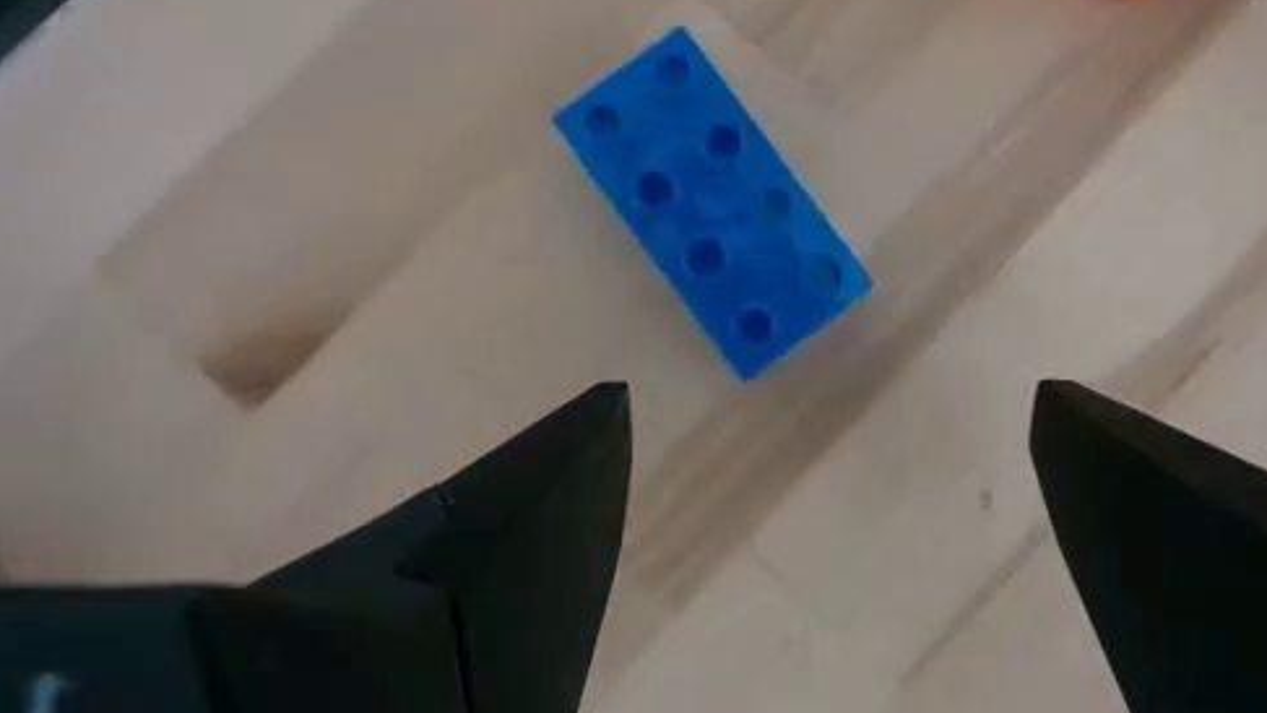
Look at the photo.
The real-world width of the blue block at <675, 149> is close to three centimetres.
The longest measurement of the blue block at <675, 149> is around six centimetres.
